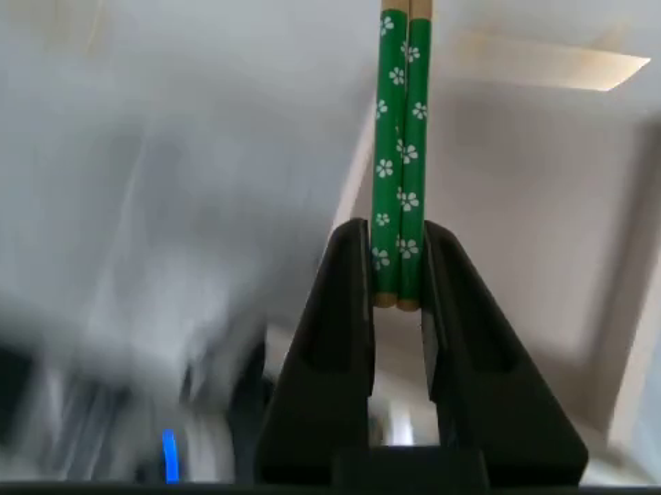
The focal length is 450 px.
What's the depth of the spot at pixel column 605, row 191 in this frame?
55.7 cm
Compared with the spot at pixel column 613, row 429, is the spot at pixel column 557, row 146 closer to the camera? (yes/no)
no
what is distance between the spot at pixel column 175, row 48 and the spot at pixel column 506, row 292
57.1 cm
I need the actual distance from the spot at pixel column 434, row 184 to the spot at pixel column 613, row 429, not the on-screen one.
37.2 cm
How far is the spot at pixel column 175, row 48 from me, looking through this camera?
64.7 cm
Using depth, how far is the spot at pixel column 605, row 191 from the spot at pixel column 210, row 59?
56.6 cm
